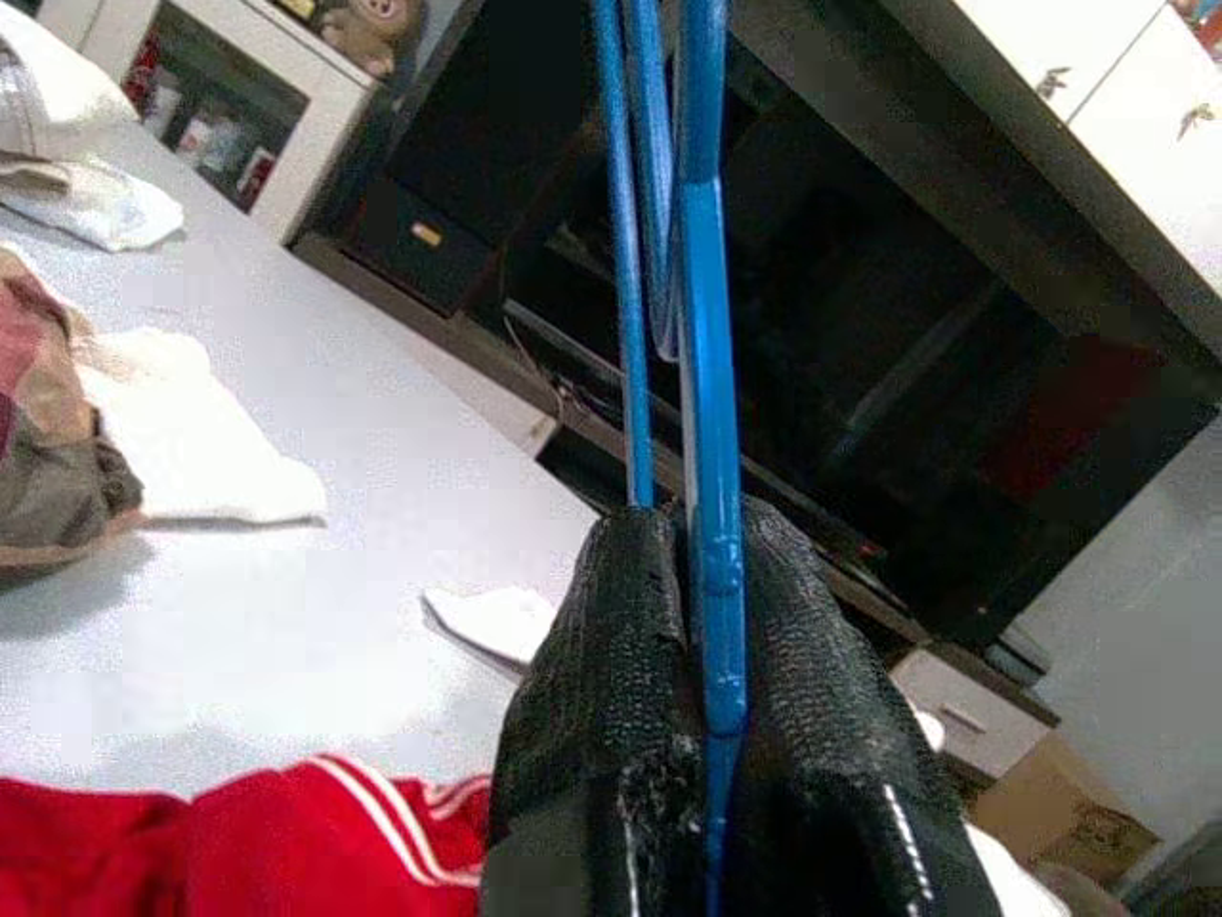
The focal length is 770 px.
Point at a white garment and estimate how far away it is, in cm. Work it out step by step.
Position in the image: (201, 457)
Edges: (91, 337), (255, 523)
Apparent size = sqrt((255 - 91)^2 + (523 - 337)^2) = 248 px
True size: about 12.5 cm
Depth = focal length * true size / apparent size = 770 * 12.5 / 248 = 38.8 cm
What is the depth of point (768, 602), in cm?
7.0
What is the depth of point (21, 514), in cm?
22.8
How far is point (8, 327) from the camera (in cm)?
23.3
